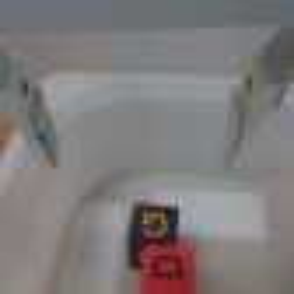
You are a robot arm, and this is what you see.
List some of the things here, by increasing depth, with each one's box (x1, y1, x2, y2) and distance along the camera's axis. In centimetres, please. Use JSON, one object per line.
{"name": "red letter block", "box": [140, 245, 196, 294], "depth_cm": 24.3}
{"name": "purple letter block", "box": [130, 203, 178, 270], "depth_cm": 26.7}
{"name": "white plastic bin", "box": [0, 74, 294, 294], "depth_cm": 32.7}

